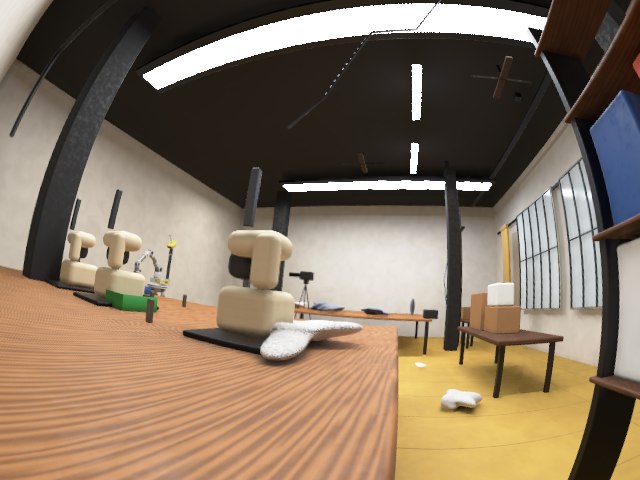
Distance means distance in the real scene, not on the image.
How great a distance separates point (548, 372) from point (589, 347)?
1.81 metres

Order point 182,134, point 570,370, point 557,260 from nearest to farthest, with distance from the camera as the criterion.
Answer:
point 570,370 → point 557,260 → point 182,134

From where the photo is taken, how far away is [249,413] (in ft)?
1.35

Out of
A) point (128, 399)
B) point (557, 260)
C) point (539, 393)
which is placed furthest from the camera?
point (557, 260)

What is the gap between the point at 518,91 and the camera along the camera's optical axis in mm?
3150

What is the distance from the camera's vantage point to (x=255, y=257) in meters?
1.13

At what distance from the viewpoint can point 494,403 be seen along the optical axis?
201.0cm

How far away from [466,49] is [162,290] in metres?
5.66

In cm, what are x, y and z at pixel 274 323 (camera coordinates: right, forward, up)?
(-18.8, 110.0, -34.5)

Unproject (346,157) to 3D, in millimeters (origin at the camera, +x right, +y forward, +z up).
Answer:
(609, 6166, 1895)

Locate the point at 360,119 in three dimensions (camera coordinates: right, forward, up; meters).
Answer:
(0.740, 4.709, 2.201)

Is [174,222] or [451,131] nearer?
[451,131]

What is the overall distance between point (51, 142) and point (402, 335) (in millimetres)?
10208

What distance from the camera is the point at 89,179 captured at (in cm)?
435.1

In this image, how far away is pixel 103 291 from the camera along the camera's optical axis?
4.557 ft

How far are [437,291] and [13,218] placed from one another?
10.62 m

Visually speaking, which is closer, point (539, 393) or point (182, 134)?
point (539, 393)

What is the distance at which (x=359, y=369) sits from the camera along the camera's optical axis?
0.81m

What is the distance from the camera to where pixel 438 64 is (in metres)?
3.12

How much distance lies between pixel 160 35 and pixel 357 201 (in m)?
7.29

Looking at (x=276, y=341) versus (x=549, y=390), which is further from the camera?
(x=549, y=390)

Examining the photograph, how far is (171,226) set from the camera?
6.96 m

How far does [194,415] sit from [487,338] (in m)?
3.11
